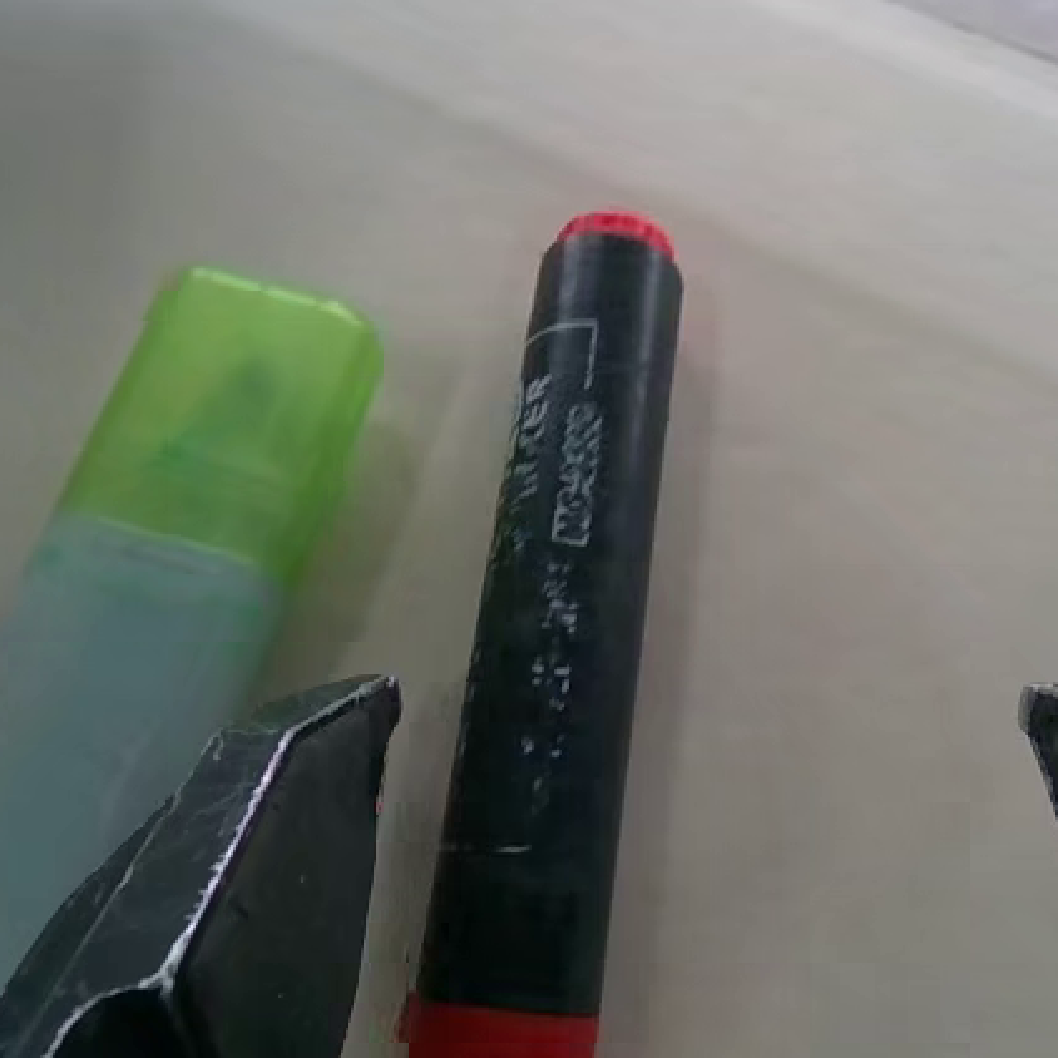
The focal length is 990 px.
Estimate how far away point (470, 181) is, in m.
0.135
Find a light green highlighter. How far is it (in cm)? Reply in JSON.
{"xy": [124, 658], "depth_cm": 10.4}
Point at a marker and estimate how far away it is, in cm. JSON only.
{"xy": [502, 1021], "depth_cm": 9.7}
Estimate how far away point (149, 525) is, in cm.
10.8
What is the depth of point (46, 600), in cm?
10.6
